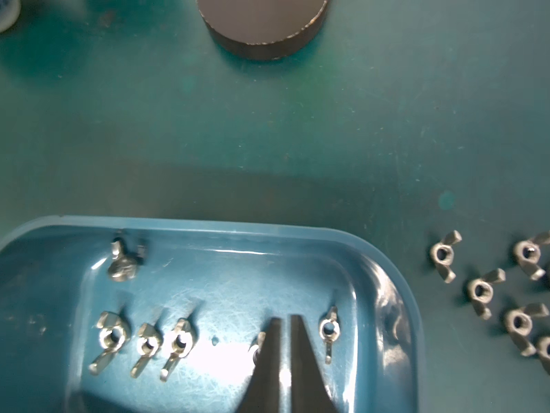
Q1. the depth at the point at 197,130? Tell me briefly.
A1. Close to 208 mm.

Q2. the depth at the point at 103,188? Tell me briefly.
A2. Close to 202 mm.

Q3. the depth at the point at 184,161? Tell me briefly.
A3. Close to 204 mm.

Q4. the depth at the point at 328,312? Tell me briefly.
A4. Close to 179 mm.

